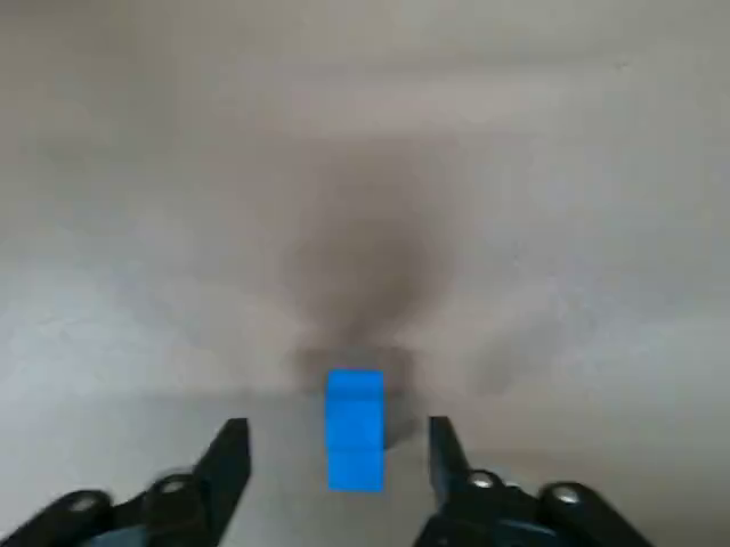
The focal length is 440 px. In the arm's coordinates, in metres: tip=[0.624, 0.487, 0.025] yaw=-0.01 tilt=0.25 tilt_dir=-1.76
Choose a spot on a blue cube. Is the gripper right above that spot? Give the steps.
Blue cube: pixel (356, 427)
Spot straight below the gripper: (342, 429)
Error right in the image ~ 0.006 m
Error up in the image ~ 0.013 m
Image right, in the arm's axes = (cos(yaw), sin(yaw)) = (cos(-0.01), sin(-0.01)) = (1.000, -0.010)
Image up, in the arm's axes = (-sin(yaw), cos(yaw)) = (0.010, 1.000)
Move = error right * image right + error up * image up = 0.006 * (1.000, -0.010) + 0.013 * (0.010, 1.000) = (0.006, 0.013) m
New position = tip + move = (0.624, 0.487) + (0.006, 0.013) = (0.630, 0.500) m
Distance to move = sqrt(0.006**2 + 0.013**2) = 0.014 m
Lined up (within 0.02 m)? 0.014 < 0.02, so yes
